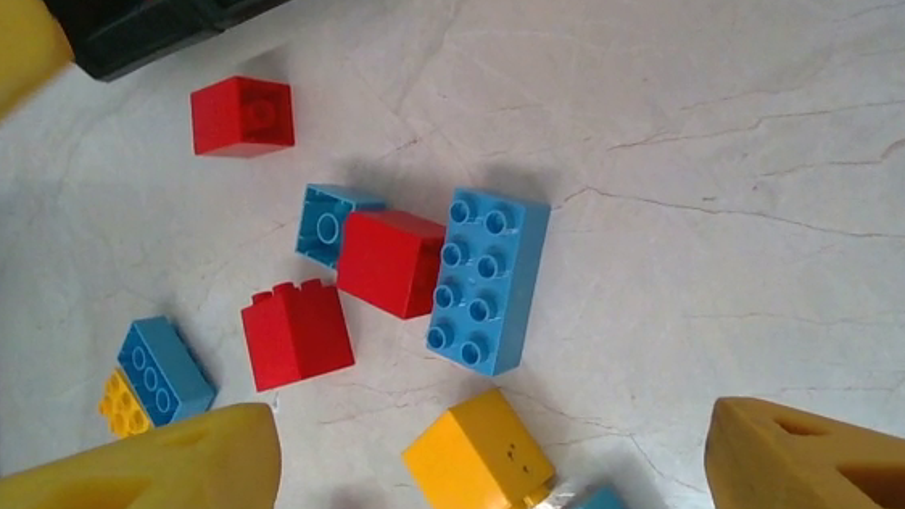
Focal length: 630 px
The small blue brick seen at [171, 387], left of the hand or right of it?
left
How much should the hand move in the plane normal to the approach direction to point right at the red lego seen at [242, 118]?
left by 11.3 centimetres, down by 2.4 centimetres
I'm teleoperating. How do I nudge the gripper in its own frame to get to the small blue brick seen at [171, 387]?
left by 16.8 centimetres, down by 16.8 centimetres, forward by 18.8 centimetres
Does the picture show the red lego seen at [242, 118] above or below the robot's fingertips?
above
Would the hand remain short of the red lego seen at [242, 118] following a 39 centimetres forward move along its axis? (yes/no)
no
